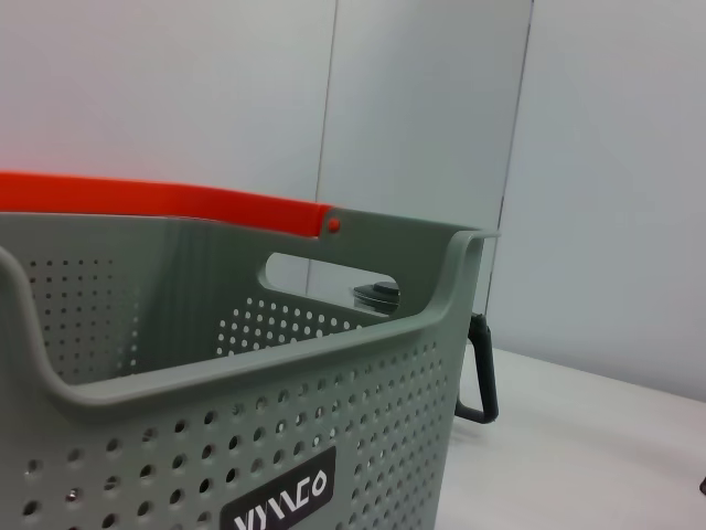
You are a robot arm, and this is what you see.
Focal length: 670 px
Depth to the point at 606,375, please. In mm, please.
901
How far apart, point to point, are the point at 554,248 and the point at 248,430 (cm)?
79.5
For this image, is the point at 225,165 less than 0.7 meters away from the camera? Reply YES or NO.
YES
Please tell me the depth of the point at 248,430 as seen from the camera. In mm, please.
206
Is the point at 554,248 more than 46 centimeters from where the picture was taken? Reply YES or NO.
YES
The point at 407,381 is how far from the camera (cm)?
29.1
